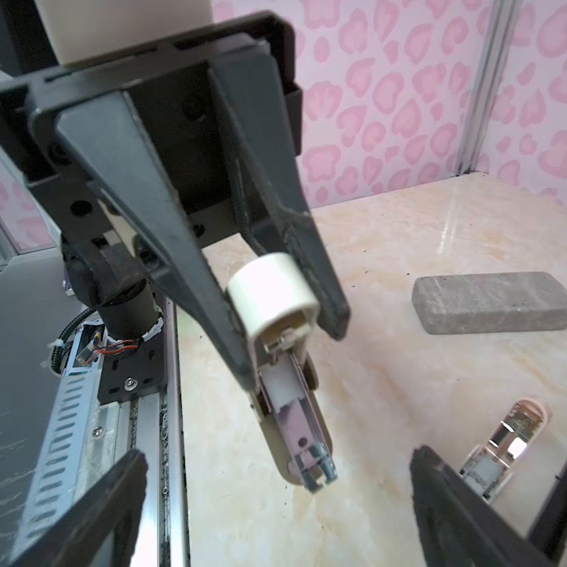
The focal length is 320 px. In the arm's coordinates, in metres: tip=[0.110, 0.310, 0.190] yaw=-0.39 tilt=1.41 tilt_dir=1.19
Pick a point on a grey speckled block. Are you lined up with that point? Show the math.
Grey speckled block: at (522, 300)
Spot straight below the gripper: (272, 465)
Error right in the image ≈ 0.267 m
Error up in the image ≈ 0.226 m
Image right, in the arm's axes = (cos(yaw), sin(yaw)) = (cos(-0.39), sin(-0.39)) = (0.925, -0.380)
Image up, in the arm's axes = (-sin(yaw), cos(yaw)) = (0.380, 0.925)
Move = error right · image right + error up · image up = 0.267 · (0.925, -0.380) + 0.226 · (0.380, 0.925) = (0.333, 0.108) m
New position = tip + move = (0.110, 0.310) + (0.333, 0.108) = (0.443, 0.418) m
Distance to move = √(0.333² + 0.108²) = 0.350 m
Lined up (within 0.02 m)? 0.350 ≥ 0.02, so no
